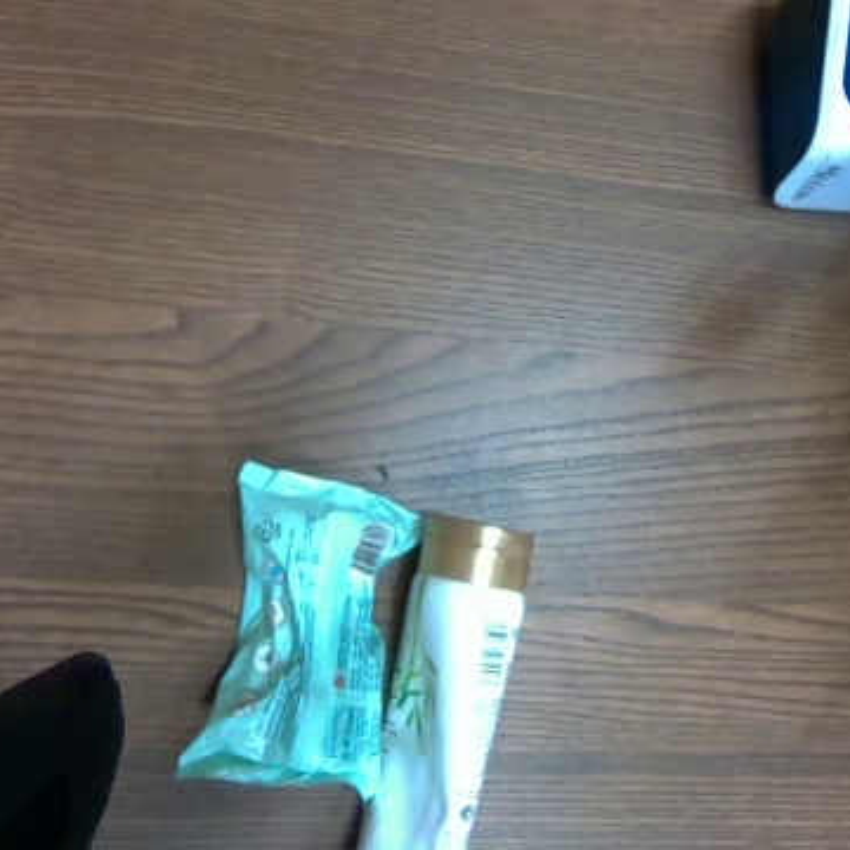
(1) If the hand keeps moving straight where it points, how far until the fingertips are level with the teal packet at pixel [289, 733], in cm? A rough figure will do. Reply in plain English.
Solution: That'd be 15 centimetres.
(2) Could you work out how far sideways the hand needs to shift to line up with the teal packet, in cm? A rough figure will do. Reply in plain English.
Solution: I'd say 9 centimetres to the left.
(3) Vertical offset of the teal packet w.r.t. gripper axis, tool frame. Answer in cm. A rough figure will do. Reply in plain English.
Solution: You need 17 centimetres down.
